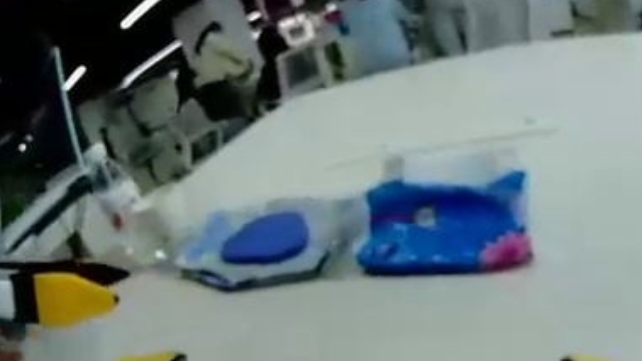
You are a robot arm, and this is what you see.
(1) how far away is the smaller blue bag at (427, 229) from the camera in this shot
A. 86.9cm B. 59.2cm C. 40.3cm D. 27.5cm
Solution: D.
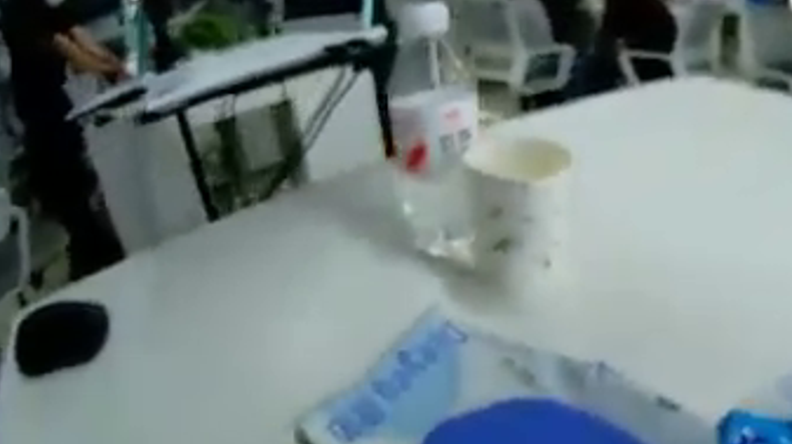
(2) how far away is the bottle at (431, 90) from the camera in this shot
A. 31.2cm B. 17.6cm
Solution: A.
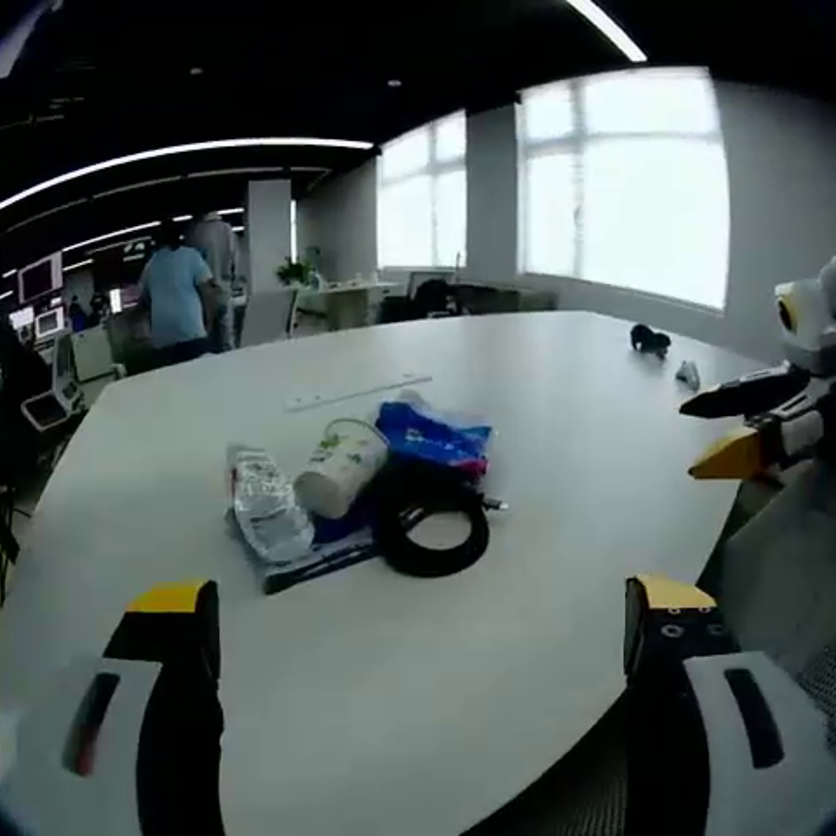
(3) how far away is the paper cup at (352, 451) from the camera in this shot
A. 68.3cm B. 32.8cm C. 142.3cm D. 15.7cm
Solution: B.
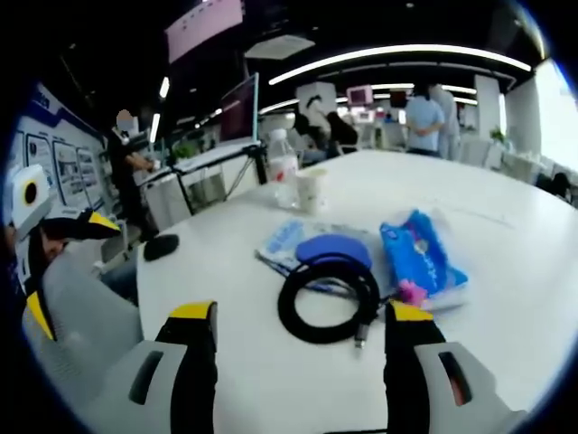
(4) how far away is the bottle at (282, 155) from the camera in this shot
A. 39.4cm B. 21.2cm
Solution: A.
